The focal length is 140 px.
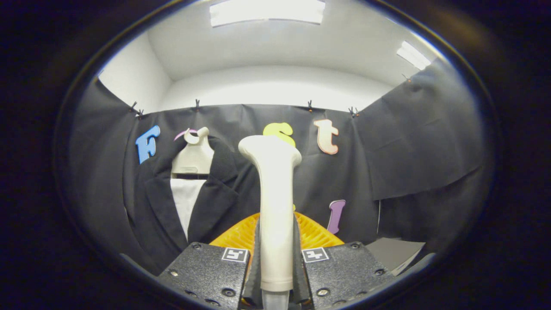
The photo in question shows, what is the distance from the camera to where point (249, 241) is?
8.0 cm

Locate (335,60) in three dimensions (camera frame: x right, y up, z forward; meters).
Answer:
(0.926, 1.841, 1.598)

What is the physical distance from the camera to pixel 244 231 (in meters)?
0.09

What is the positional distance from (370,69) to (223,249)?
120.23 inches

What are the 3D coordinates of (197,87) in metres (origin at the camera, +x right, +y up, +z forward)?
(-1.161, 1.143, 1.461)

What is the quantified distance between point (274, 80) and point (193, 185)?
184.5 cm

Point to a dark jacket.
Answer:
(164, 206)

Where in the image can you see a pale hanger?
[193, 157]

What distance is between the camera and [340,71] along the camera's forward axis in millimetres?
1853

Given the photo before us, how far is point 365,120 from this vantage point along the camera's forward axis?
0.84 meters

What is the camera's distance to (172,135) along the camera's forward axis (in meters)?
0.71

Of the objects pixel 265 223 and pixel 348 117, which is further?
pixel 348 117

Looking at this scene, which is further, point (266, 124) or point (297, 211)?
point (266, 124)

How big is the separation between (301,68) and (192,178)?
2316 mm

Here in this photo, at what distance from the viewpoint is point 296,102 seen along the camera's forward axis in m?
1.00

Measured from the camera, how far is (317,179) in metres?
0.76

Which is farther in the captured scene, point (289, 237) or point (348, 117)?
point (348, 117)

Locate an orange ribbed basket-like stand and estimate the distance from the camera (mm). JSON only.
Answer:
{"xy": [312, 234], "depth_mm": 89}

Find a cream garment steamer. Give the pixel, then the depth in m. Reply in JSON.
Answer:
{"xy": [274, 206], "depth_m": 0.112}

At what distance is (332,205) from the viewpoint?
74.3 cm

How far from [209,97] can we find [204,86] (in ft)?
1.08
